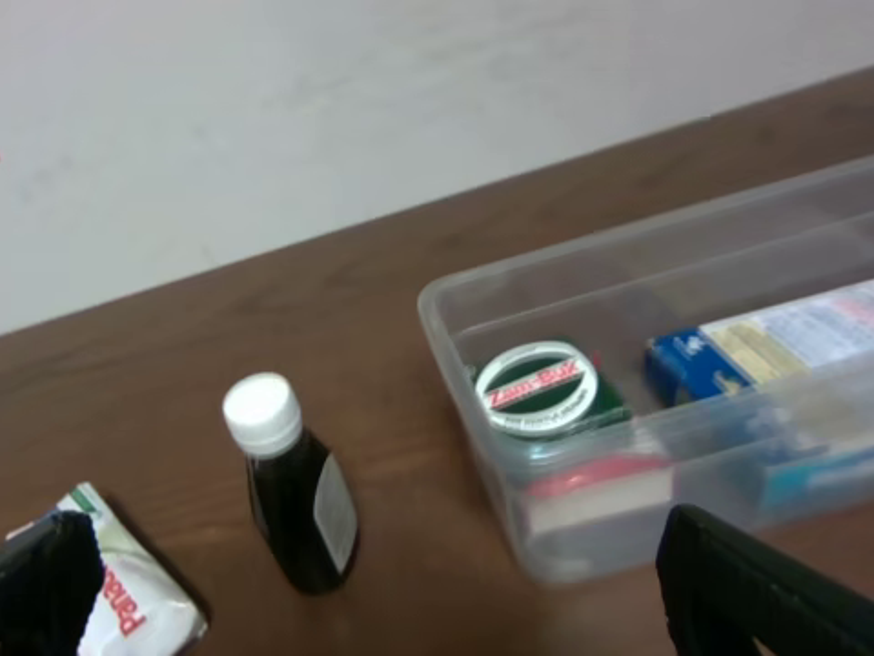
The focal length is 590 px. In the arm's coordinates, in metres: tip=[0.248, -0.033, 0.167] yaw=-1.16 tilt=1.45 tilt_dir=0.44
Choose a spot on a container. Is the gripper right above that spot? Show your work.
Container: at (840, 226)
Where the gripper would land: below the image
Offset right in the image ≈ 0.250 m
Offset up in the image ≈ 0.247 m
Image right, in the arm's axes = (cos(yaw), sin(yaw)) = (cos(-1.16), sin(-1.16)) = (0.399, -0.917)
Image up, in the arm's axes = (-sin(yaw), cos(yaw)) = (0.917, 0.399)
Move = offset right × image right + offset up × image up = 0.250 × (0.399, -0.917) + 0.247 × (0.917, 0.399) = (0.326, -0.131) m
Goal = tip + move = (0.248, -0.033) + (0.326, -0.131) = (0.574, -0.164) m
Length of the move = √(0.326² + (-0.131)²) = 0.351 m
Lined up (within 0.02 m)? 0.351 ≥ 0.02, so no
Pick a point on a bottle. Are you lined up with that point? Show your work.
Bottle: at (301, 500)
Where the gripper would land: below the image
Offset right in the image ≈ -0.052 m
Offset up in the image ≈ 0.113 m
Image right, in the arm's axes = (cos(yaw), sin(yaw)) = (cos(-1.16), sin(-1.16)) = (0.399, -0.917)
Image up, in the arm's axes = (-sin(yaw), cos(yaw)) = (0.917, 0.399)
Move = offset right × image right + offset up × image up = -0.052 × (0.399, -0.917) + 0.113 × (0.917, 0.399) = (0.083, 0.093) m
Goal = tip + move = (0.248, -0.033) + (0.083, 0.093) = (0.331, 0.060) m
Length of the move = √(0.083² + 0.093²) = 0.125 m
Lined up (within 0.02 m)? 0.125 ≥ 0.02, so no
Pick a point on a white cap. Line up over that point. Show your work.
White cap: at (261, 407)
Where the gripper would land: below the image
Offset right in the image ≈ -0.058 m
Offset up in the image ≈ 0.123 m
Image right, in the arm's axes = (cos(yaw), sin(yaw)) = (cos(-1.16), sin(-1.16)) = (0.399, -0.917)
Image up, in the arm's axes = (-sin(yaw), cos(yaw)) = (0.917, 0.399)
Move = offset right × image right + offset up × image up = -0.058 × (0.399, -0.917) + 0.123 × (0.917, 0.399) = (0.090, 0.102) m
Goal = tip + move = (0.248, -0.033) + (0.090, 0.102) = (0.338, 0.069) m
Length of the move = √(0.090² + 0.102²) = 0.136 m
Lined up already (within 0.02 m)? 0.136 ≥ 0.02, so no
